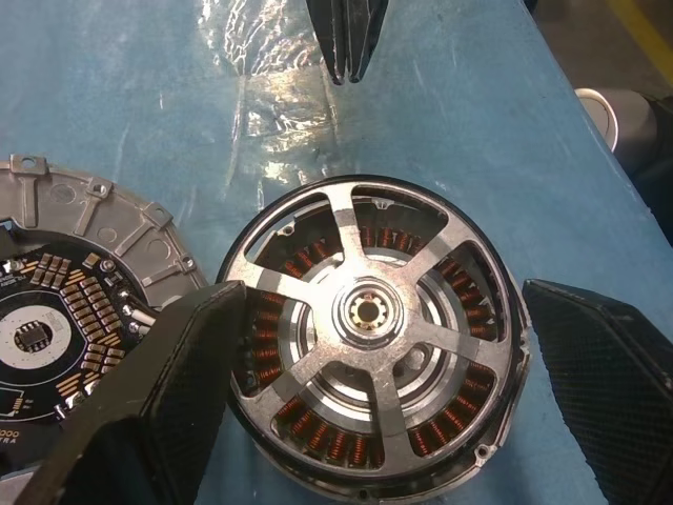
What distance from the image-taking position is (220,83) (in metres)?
0.221

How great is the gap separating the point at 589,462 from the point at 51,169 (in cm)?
14.9

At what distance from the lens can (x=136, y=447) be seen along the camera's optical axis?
58mm

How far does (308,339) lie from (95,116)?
18.3 centimetres

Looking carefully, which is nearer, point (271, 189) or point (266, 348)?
point (266, 348)

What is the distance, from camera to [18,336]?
0.104 meters

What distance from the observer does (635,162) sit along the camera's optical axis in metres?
0.251

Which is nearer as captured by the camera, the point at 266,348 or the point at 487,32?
the point at 266,348

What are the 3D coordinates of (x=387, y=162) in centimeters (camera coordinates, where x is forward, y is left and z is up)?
(19.6, -2.3, 4.6)

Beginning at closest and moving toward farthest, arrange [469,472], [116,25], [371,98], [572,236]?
[469,472], [572,236], [371,98], [116,25]

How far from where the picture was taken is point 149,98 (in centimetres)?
21.8

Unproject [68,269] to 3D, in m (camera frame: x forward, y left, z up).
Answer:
(0.112, 0.075, -0.003)

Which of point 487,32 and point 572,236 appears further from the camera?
point 487,32

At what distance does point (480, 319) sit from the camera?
0.403 feet

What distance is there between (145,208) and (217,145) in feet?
0.296

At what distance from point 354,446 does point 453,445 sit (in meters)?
0.026

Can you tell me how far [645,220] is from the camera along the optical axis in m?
0.181

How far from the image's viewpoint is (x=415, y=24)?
0.236m

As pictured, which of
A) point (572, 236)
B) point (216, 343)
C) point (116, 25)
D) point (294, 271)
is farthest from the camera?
point (116, 25)

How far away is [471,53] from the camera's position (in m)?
0.225

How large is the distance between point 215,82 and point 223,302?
17.5cm

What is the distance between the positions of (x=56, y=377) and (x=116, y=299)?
2.4cm

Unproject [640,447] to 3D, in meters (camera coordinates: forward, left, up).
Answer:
(0.064, -0.047, -0.030)
